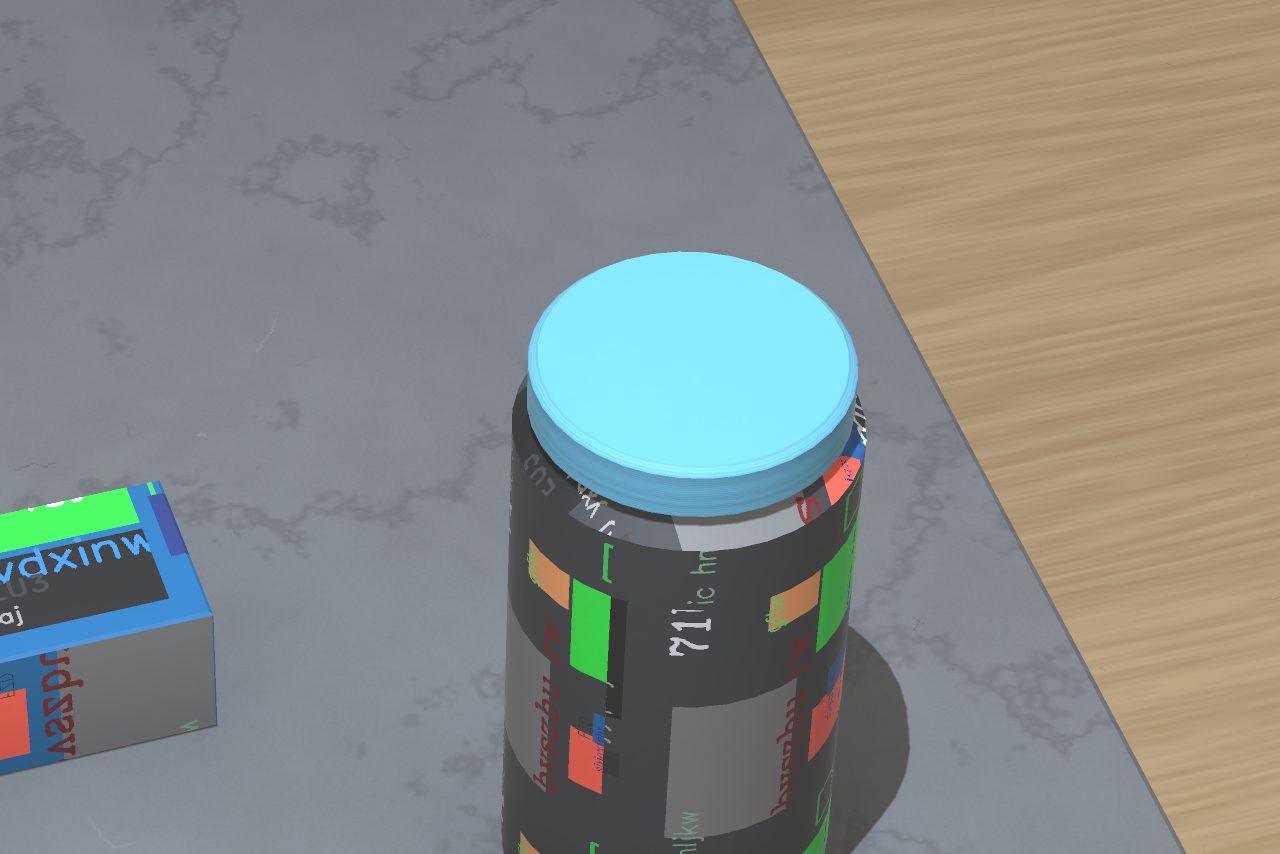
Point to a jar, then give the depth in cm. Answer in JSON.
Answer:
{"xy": [679, 563], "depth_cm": 97.3}

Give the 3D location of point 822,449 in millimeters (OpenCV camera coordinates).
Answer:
(38, 5, 972)

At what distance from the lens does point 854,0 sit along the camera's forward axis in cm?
266.2

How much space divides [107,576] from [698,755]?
0.160 meters

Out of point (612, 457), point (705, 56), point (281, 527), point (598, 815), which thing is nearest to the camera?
point (612, 457)

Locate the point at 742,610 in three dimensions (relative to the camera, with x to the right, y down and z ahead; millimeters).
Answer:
(21, 38, 985)

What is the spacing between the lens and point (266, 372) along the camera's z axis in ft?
3.930

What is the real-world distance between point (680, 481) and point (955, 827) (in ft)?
0.561

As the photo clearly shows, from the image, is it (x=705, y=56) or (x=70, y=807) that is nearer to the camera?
(x=70, y=807)

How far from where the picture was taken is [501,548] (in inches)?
45.51

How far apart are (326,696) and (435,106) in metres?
0.219

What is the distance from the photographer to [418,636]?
1133mm

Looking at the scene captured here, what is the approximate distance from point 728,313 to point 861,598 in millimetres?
172

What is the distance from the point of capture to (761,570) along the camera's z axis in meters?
0.979

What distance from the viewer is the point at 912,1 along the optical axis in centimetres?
266.3

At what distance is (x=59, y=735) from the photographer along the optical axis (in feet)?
3.587

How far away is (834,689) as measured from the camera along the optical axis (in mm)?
1033

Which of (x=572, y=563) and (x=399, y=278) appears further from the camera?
(x=399, y=278)
